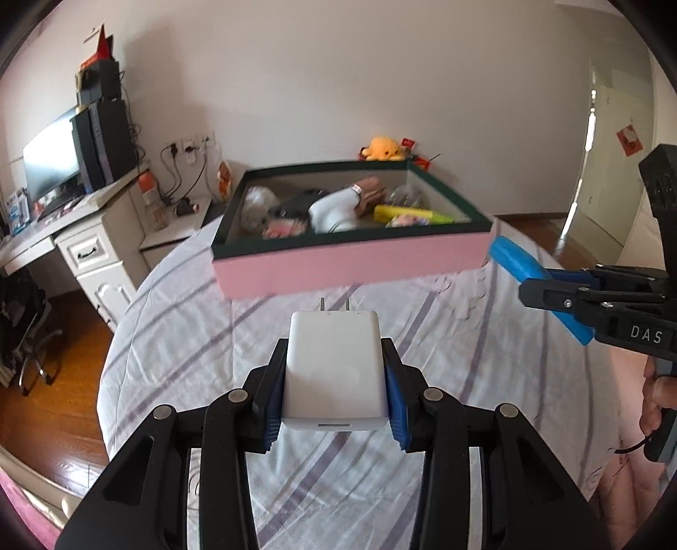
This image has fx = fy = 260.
What depth would a depth sensor at the camera report for the striped bedspread at [177, 338] (millimetres)? Digits only.

194

Estimate the camera's range to the pink box at [350, 262]. (in millimetres) Digits only.

233

Which has more distance from the camera: the surface at [249, 196] or the surface at [408, 92]?

surface at [408, 92]

what is distance of the surface at [118, 203] to the camera
(in millimetres) Digits only.

720

Is the surface at [443, 101] in excess of 500 millimetres from the lens? (yes/no)

Yes.

